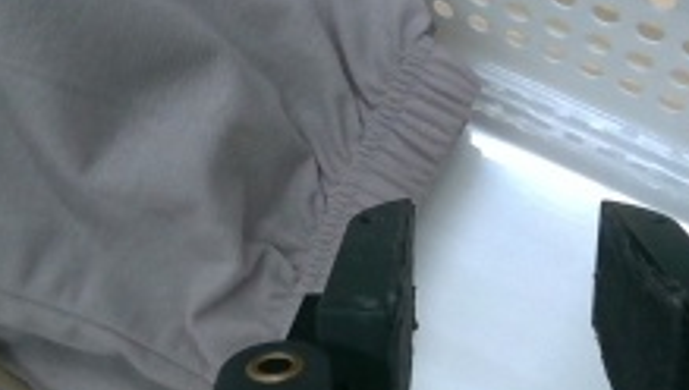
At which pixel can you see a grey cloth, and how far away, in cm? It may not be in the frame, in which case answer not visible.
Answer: (x=64, y=70), 21.2 cm
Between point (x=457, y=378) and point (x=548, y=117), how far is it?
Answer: around 10.2 cm
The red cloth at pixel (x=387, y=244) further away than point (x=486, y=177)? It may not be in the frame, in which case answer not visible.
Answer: not visible
